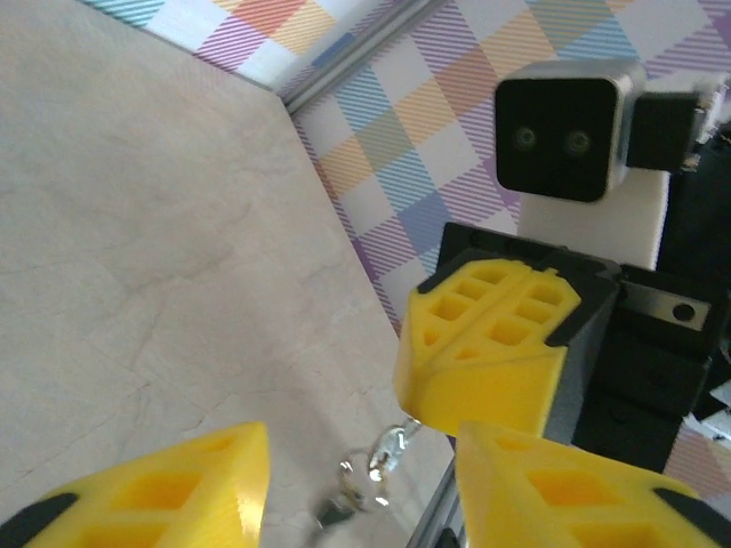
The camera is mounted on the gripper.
> For this image, determine the depth of the surface at x=176, y=276.
a: 76.4 in
b: 35.5 in
c: 164.2 in
d: 16.5 in
d: 16.5 in
> Can you estimate how far the surface at x=562, y=195 is from the surface at x=176, y=276?
a: 14.2 in
b: 7.9 in
a: 14.2 in
> In terms of distance to the camera, which is greater: the surface at x=179, y=482 or the surface at x=372, y=102?
a: the surface at x=372, y=102
b: the surface at x=179, y=482
a: the surface at x=372, y=102
> Report the depth value at the surface at x=562, y=195.
a: 6.2 in
b: 14.5 in
c: 9.5 in
a: 6.2 in
> Give me the range from the camera to the surface at x=343, y=215.
a: 72.0 in
b: 34.6 in
b: 34.6 in
